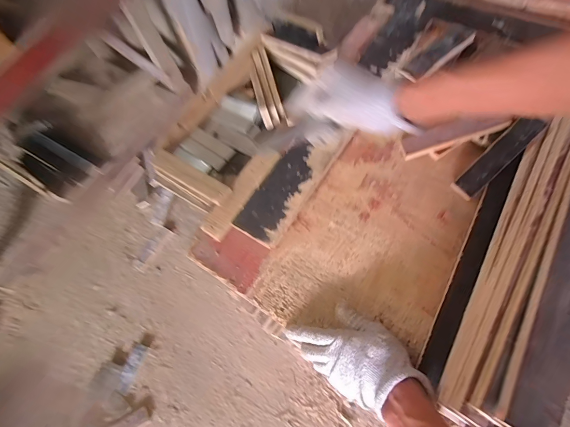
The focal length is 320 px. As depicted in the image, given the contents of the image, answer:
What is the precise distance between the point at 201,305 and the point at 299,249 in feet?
2.579

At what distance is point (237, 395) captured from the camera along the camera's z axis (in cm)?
106.3

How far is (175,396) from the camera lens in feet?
3.524

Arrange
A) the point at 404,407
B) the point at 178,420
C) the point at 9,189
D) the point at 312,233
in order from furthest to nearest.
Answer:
the point at 9,189 > the point at 178,420 > the point at 312,233 > the point at 404,407

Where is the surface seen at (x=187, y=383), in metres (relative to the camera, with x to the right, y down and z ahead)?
(-0.327, 0.575, 1.086)

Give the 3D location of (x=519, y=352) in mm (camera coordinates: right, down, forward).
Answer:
(272, 162, 374)

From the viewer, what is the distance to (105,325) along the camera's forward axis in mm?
1199

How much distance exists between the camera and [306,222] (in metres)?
0.553

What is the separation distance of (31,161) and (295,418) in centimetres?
150.4

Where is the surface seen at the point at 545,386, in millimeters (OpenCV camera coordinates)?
(298, 199, 369)

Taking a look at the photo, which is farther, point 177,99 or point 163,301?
point 177,99

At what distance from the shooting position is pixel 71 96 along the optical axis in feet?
5.070

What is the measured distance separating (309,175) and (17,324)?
4.401ft

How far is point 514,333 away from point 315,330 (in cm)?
24.3

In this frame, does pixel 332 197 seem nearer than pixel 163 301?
Yes

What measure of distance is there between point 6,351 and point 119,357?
0.454 metres

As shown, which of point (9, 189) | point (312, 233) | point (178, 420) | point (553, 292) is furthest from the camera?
point (9, 189)

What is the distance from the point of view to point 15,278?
4.143 feet

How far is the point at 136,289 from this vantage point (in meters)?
1.248

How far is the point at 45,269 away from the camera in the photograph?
4.255 ft

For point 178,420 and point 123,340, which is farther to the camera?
point 123,340

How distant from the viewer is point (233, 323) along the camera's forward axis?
1.161 meters

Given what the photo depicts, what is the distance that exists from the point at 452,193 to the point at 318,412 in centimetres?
83.2
